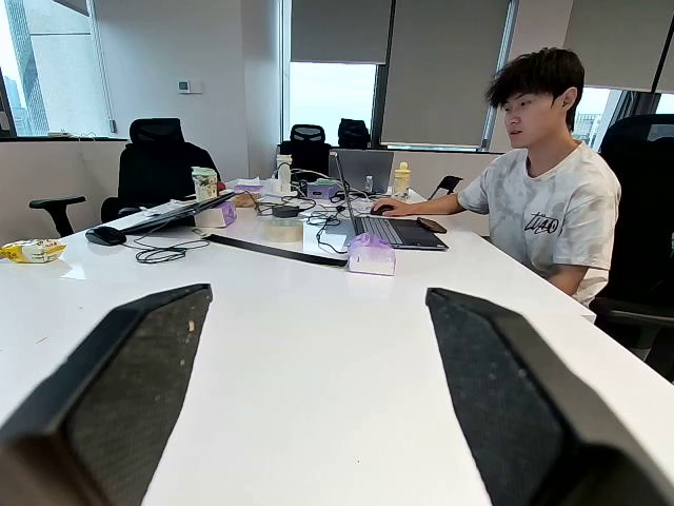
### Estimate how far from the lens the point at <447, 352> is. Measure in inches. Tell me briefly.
The point at <447, 352> sits about 3.6 inches away.

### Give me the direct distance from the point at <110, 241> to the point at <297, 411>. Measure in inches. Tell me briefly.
26.8 inches

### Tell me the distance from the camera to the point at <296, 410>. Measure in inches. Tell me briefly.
Maybe 12.6 inches.

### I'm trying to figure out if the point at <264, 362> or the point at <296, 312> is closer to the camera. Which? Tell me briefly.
the point at <264, 362>

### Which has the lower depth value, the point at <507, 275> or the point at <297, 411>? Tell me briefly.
The point at <297, 411> is closer to the camera.

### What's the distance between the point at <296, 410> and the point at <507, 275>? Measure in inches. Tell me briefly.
roughly 21.8 inches

